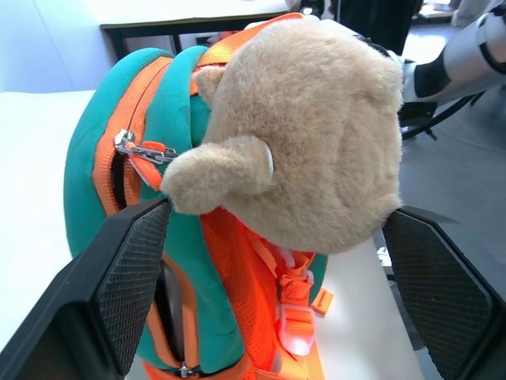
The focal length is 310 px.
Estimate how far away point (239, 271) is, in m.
0.14
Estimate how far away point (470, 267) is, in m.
0.07
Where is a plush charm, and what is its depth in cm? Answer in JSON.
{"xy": [297, 156], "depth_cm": 9.4}
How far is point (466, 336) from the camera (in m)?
0.07
